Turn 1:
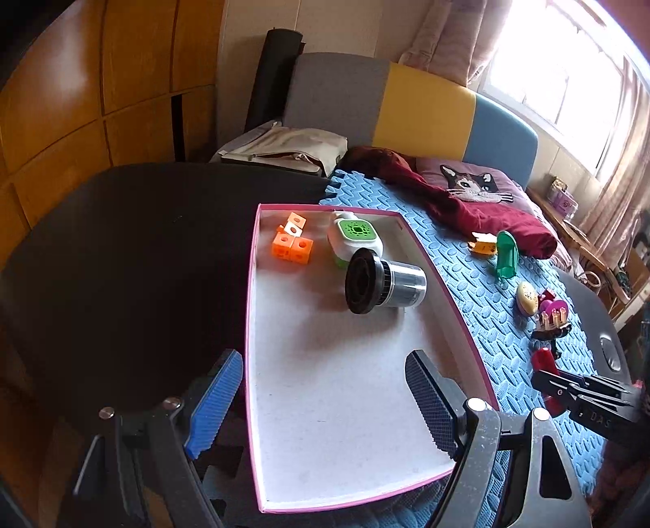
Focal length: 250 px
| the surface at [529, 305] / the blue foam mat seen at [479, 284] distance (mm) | 82 |
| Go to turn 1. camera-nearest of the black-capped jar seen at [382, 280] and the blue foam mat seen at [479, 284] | black-capped jar |
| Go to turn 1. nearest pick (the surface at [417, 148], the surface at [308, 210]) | surface at [308, 210] |
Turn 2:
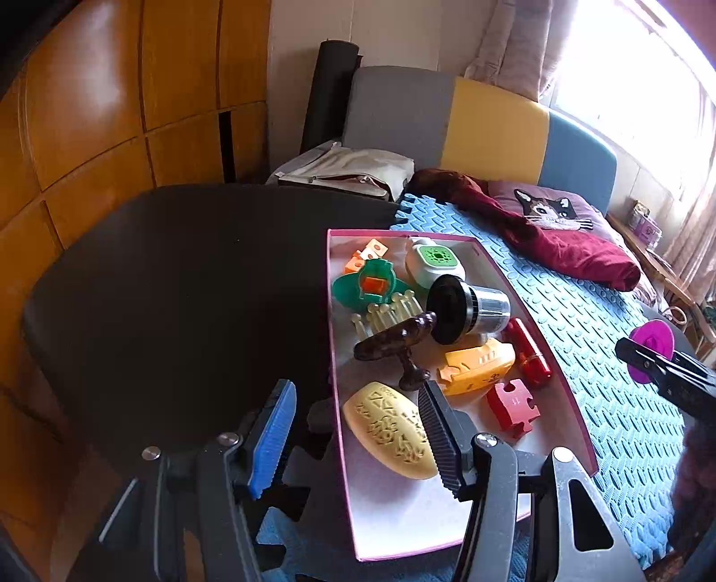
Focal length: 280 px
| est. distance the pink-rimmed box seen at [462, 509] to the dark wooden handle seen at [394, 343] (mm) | 123 |
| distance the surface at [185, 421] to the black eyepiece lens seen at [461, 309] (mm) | 237 |
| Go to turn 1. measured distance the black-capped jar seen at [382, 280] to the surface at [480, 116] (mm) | 1014 |
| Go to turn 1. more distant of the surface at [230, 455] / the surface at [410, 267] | surface at [410, 267] |
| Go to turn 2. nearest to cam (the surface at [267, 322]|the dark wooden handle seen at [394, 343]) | dark wooden handle seen at [394, 343] |
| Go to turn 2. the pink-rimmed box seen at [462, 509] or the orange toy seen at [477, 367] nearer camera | pink-rimmed box |
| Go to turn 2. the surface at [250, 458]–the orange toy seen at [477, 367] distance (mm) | 169 |
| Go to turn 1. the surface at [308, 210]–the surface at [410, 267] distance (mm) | 144 |
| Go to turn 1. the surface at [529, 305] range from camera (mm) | 251 |
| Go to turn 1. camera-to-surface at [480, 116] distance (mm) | 680 |
